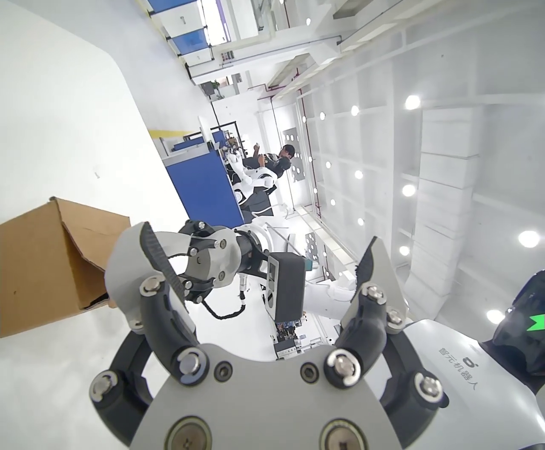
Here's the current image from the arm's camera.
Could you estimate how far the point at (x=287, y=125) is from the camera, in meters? 7.32
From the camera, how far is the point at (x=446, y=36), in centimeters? 315
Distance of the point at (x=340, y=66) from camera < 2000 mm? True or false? false
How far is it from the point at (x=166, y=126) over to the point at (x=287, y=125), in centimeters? 551
